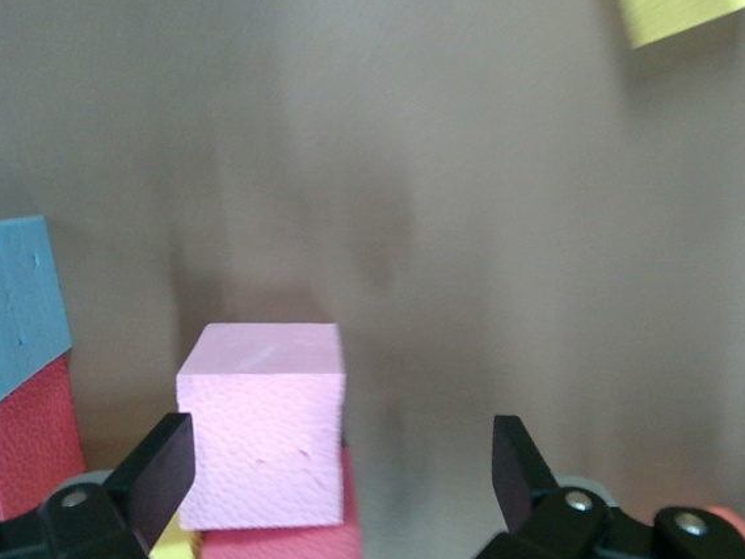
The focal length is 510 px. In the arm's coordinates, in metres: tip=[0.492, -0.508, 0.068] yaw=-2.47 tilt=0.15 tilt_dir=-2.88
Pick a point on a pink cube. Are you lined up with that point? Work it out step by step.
Pink cube: at (320, 542)
Where the gripper would land: (339, 420)
Error right in the image ≈ -0.008 m
Error up in the image ≈ -0.050 m
Image right, in the arm's axes = (cos(yaw), sin(yaw)) = (cos(-2.47), sin(-2.47)) = (-0.783, -0.622)
Image up, in the arm's axes = (-sin(yaw), cos(yaw)) = (0.622, -0.783)
Move = error right × image right + error up × image up = -0.008 × (-0.783, -0.622) + (-0.050) × (0.622, -0.783) = (-0.025, 0.044) m
New position = tip + move = (0.492, -0.508) + (-0.025, 0.044) = (0.467, -0.464) m
Distance to move = √((-0.025)² + 0.044²) = 0.051 m
Lined up (within 0.02 m)? 0.051 ≥ 0.02, so no
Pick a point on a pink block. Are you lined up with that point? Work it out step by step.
Pink block: at (259, 385)
Where the gripper would land: (339, 420)
Error right in the image ≈ -0.027 m
Error up in the image ≈ 0.015 m
Image right, in the arm's axes = (cos(yaw), sin(yaw)) = (cos(-2.47), sin(-2.47)) = (-0.783, -0.622)
Image up, in the arm's axes = (-sin(yaw), cos(yaw)) = (0.622, -0.783)
Move = error right × image right + error up × image up = -0.027 × (-0.783, -0.622) + 0.015 × (0.622, -0.783) = (0.030, 0.005) m
New position = tip + move = (0.492, -0.508) + (0.030, 0.005) = (0.522, -0.503) m
Distance to move = √(0.030² + 0.005²) = 0.030 m
Lined up (within 0.02 m)? 0.030 ≥ 0.02, so no
